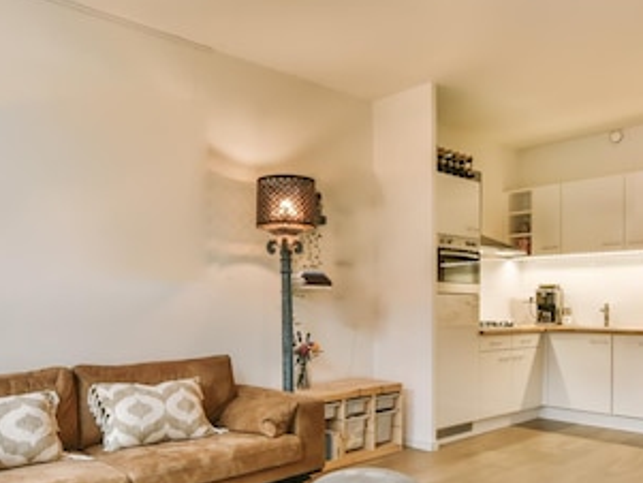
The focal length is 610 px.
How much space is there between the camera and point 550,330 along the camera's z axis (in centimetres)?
582

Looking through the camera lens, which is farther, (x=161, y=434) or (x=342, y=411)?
(x=342, y=411)

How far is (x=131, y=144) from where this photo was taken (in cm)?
378

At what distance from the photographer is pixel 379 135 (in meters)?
5.22

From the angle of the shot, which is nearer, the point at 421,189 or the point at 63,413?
the point at 63,413

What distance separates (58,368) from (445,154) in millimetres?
3420

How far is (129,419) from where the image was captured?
9.92 feet

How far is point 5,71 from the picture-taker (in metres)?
3.36

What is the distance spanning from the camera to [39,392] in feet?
9.82

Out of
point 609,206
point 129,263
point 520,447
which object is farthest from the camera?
point 609,206

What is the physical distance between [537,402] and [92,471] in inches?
179

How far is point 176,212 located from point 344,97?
1875 millimetres

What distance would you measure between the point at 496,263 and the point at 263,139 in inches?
119

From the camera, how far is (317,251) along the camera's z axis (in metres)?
4.74

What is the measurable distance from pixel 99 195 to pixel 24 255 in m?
0.55

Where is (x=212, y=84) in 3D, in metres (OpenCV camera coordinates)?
(-0.74, -1.03, 4.24)

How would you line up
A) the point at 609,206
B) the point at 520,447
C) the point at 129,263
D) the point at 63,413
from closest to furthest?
the point at 63,413 → the point at 129,263 → the point at 520,447 → the point at 609,206

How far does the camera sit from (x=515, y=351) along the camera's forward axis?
554cm

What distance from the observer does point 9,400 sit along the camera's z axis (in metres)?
2.76

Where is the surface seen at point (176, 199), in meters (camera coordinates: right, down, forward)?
(-0.94, -0.25, 3.96)

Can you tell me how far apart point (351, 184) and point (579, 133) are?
2710 mm

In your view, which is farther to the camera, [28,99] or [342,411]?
[342,411]

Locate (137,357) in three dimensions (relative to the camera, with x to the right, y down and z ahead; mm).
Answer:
(-1126, 722, 3635)
